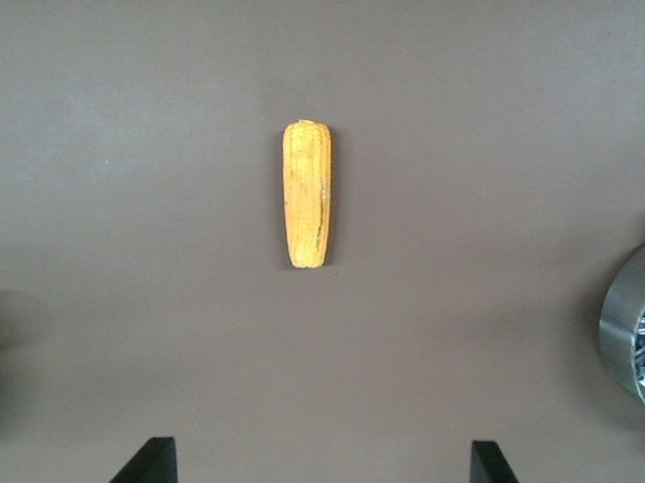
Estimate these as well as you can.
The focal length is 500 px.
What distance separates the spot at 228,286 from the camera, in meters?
~0.591m
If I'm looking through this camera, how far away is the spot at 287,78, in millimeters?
~550mm
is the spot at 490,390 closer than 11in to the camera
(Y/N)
N
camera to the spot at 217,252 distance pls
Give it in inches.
~23.0in
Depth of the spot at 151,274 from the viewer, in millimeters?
~594mm
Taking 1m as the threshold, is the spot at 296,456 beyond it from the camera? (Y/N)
N
